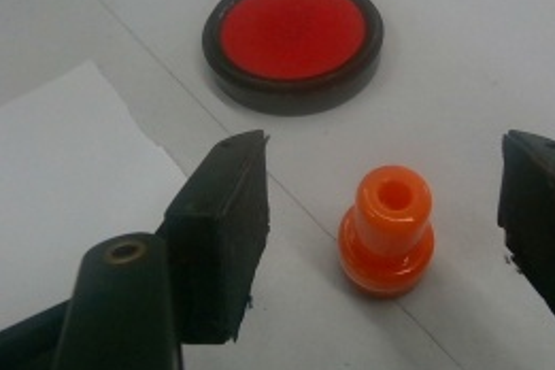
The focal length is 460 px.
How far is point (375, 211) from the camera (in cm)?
10.6
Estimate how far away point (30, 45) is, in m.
0.19
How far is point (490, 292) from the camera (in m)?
0.13
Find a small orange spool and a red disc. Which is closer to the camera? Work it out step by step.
Small orange spool: pixel (385, 237), depth ≈ 10.8 cm
Red disc: pixel (292, 30), depth ≈ 17.7 cm
Depths: 10.8 < 17.7
Closer: small orange spool
